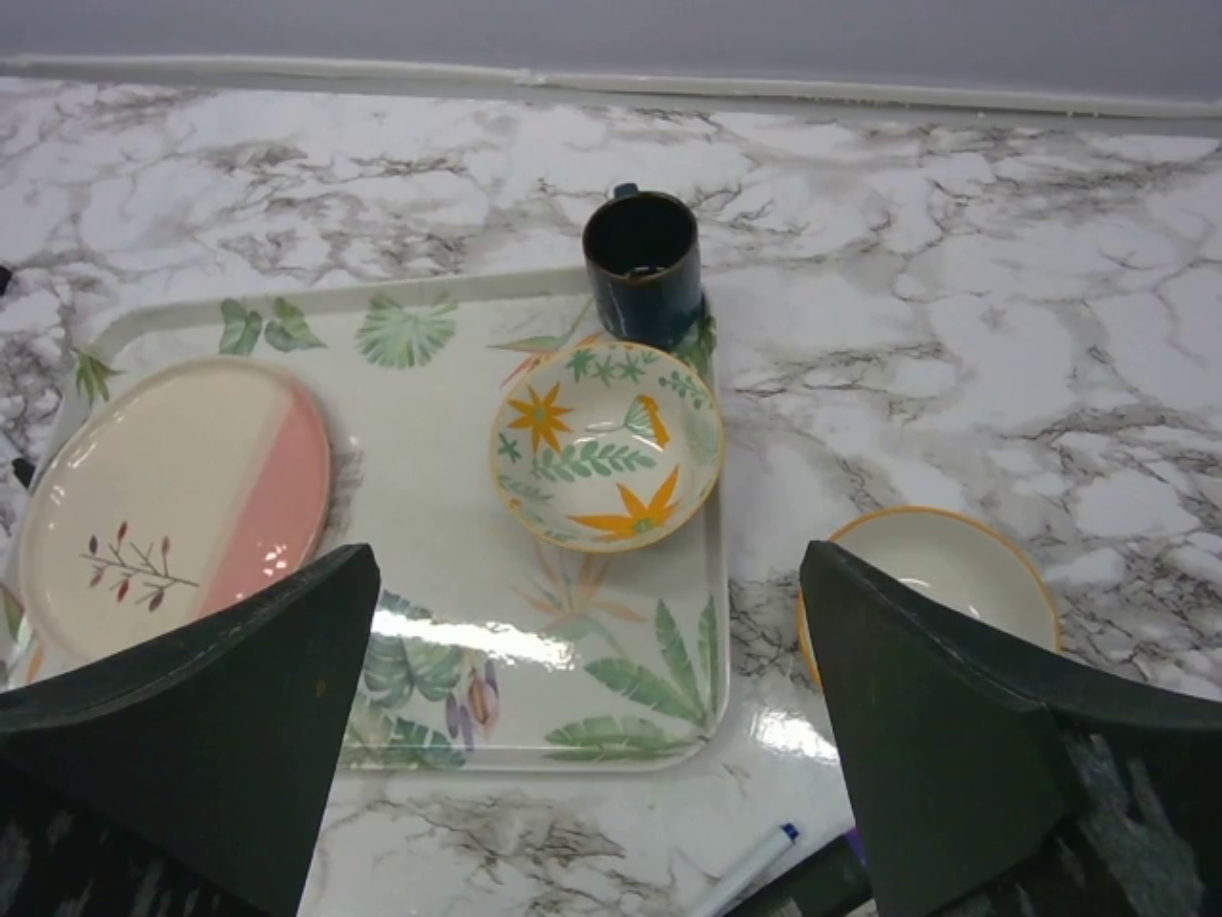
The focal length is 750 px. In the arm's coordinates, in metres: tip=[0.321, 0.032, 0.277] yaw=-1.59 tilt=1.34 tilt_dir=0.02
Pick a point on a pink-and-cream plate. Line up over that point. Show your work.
Pink-and-cream plate: pixel (184, 501)
Where the gripper would land: (680, 730)
Gap right in the image ≈ -0.302 m
Gap up in the image ≈ 0.140 m
Image right, in the arm's axes = (cos(yaw), sin(yaw)) = (cos(-1.59), sin(-1.59)) = (-0.019, -1.000)
Image up, in the arm's axes = (-sin(yaw), cos(yaw)) = (1.000, -0.019)
Move = gap right × image right + gap up × image up = -0.302 × (-0.019, -1.000) + 0.140 × (1.000, -0.019) = (0.146, 0.299) m
Goal = tip + move = (0.321, 0.032) + (0.146, 0.299) = (0.467, 0.331) m
Length of the move = √(0.146² + 0.299²) = 0.333 m
Lined up before the move (within 0.02 m)? 0.333 ≥ 0.02, so no
